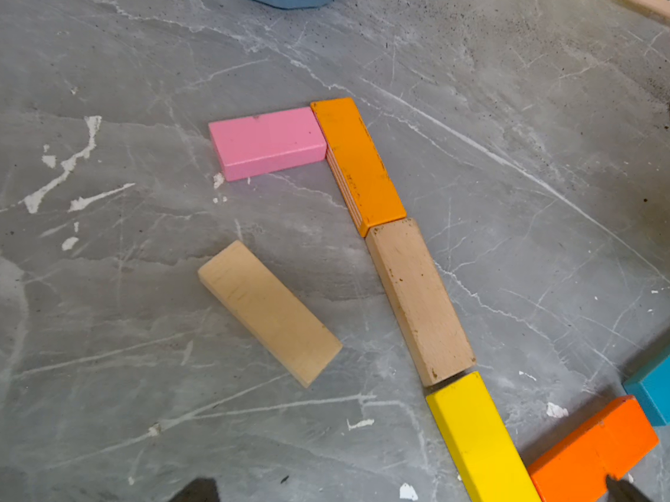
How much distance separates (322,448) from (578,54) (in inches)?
15.65

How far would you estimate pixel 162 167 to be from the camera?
0.791 feet

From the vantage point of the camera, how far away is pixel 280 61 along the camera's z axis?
28.8 centimetres

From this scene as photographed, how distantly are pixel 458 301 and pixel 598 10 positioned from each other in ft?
1.250

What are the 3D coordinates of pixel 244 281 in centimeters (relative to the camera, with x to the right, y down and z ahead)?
(-4.3, 1.4, 20.6)

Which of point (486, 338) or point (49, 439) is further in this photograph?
point (486, 338)

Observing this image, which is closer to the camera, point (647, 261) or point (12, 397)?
point (12, 397)

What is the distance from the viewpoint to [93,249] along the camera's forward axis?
0.217 m

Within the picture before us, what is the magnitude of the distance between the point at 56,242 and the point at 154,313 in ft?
0.182

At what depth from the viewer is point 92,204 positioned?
227 mm

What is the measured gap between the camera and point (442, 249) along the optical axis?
0.806 ft

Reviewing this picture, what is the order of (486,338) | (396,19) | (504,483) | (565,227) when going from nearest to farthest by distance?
(504,483) → (486,338) → (565,227) → (396,19)

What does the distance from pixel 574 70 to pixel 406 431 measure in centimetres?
34.4

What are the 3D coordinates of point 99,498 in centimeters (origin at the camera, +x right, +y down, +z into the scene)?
(-9.3, 9.5, 17.4)

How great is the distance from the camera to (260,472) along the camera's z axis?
0.184m

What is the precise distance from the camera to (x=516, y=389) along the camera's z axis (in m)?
0.214

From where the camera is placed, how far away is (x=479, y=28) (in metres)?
0.345

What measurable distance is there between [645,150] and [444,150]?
20.5 cm

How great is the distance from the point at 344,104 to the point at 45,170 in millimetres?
161

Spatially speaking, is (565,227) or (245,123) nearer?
(245,123)

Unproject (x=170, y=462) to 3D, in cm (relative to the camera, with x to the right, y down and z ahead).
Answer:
(-6.9, 8.6, 18.2)

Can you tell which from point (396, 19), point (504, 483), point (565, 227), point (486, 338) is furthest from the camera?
point (396, 19)

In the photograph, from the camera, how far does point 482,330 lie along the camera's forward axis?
226 mm
